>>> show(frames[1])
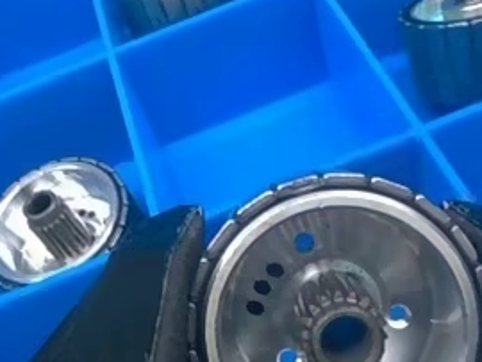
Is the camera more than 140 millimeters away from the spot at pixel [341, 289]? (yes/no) No.
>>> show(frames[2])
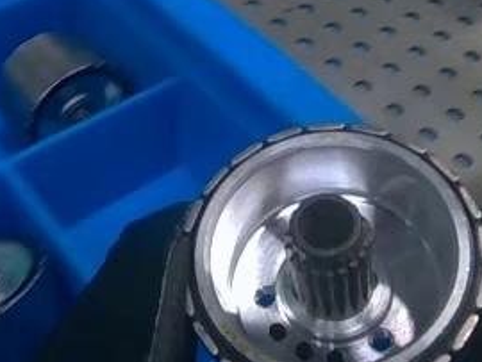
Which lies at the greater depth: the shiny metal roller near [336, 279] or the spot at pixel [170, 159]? The spot at pixel [170, 159].
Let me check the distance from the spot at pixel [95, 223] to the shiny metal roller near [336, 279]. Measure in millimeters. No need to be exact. 124 millimeters.
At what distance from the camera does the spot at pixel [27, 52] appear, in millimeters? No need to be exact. 200 millimeters.
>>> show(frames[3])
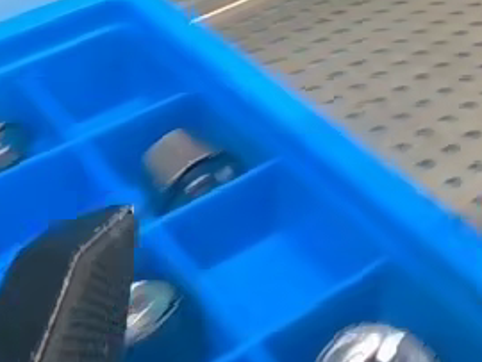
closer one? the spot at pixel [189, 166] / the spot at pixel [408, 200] The spot at pixel [408, 200].
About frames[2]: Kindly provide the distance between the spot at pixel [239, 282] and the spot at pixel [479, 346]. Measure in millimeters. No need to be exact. 31 millimeters.
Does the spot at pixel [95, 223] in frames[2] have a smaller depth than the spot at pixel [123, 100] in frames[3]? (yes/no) Yes.
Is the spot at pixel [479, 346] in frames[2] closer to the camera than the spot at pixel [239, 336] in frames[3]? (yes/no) Yes.
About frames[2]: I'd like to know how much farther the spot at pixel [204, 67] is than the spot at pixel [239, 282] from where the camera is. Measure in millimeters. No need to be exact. 88 millimeters.
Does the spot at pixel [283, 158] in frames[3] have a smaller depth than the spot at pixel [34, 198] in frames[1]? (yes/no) No.
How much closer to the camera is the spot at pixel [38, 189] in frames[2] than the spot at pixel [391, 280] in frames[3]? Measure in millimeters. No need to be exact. 30 millimeters.
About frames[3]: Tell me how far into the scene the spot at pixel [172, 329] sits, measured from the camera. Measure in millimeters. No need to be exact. 207 millimeters.
